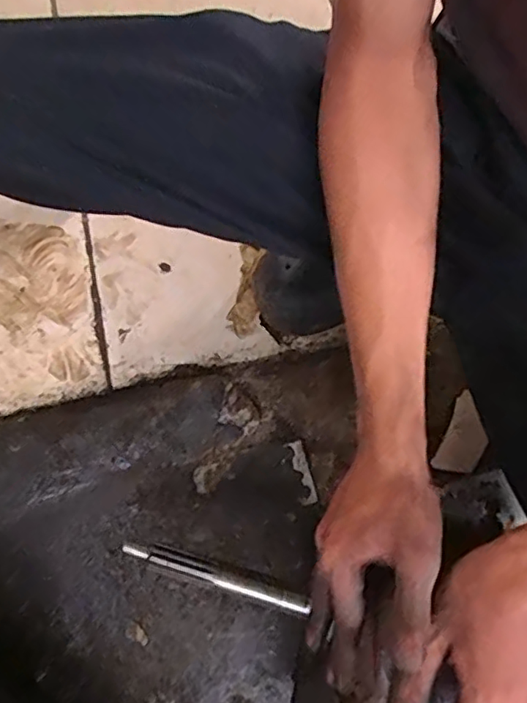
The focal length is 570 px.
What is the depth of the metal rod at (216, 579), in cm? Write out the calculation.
Endpoints: (122, 545), (311, 606)
Actual size ≈ 16.8 cm
Apparent size = √((311 − 122)² + (606 − 545)²) = 199 px
Depth = focal length × actual size ÷ apparent size = 570 × 16.8 ÷ 199 = 48.1 cm
